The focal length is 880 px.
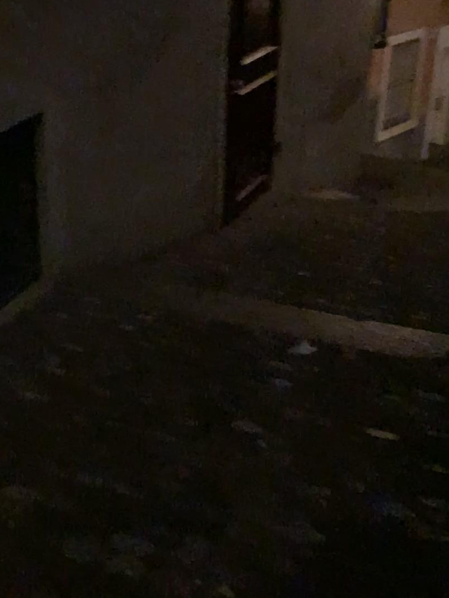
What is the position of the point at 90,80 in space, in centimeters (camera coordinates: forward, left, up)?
(394, 61, 100)

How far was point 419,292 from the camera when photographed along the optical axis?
14.6ft

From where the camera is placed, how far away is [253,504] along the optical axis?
233 cm

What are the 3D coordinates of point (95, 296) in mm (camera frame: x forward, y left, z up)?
(3837, 565, 9)

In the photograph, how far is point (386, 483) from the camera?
2504mm

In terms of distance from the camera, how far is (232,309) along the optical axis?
12.5 ft

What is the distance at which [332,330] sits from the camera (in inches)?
143

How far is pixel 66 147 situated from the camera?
12.7 feet

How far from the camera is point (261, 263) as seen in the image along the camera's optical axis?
15.2ft

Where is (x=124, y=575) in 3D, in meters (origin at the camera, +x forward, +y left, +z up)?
(2.00, 0.22, -0.62)

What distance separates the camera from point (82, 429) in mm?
2641

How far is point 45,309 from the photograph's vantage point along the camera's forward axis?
3.65 metres
